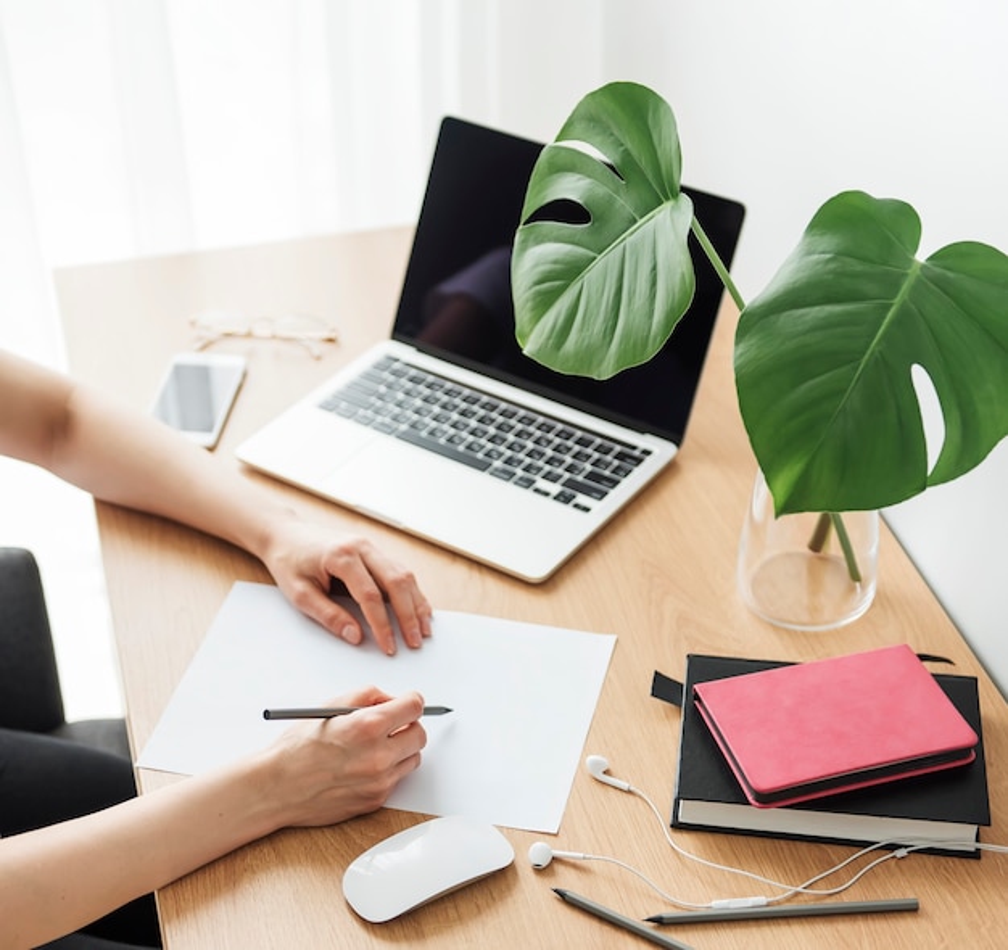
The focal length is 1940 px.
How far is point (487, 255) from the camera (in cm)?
169.3
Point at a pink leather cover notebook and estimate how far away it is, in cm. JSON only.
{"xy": [833, 725], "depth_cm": 127.4}
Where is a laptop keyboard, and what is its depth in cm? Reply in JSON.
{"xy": [485, 433], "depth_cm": 163.1}
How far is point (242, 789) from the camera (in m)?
1.268
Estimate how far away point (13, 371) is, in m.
1.564
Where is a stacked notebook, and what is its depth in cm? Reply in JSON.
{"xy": [833, 752], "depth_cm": 125.0}
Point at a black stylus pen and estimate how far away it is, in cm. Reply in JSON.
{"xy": [783, 910], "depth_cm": 121.2}
